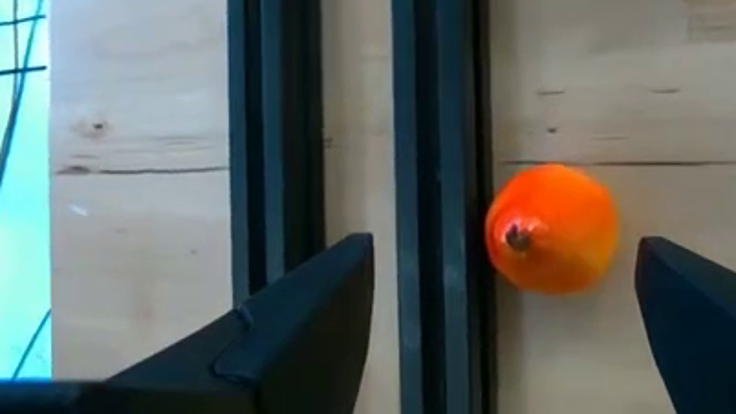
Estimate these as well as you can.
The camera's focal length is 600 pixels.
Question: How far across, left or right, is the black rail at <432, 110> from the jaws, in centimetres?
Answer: Just about 1.5 cm to the left.

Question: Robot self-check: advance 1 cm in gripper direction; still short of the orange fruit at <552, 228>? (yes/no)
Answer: Yes.

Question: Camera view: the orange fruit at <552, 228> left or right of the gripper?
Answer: Right, that's it.

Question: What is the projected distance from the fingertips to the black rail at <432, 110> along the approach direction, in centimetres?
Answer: Estimated 5.4 cm.

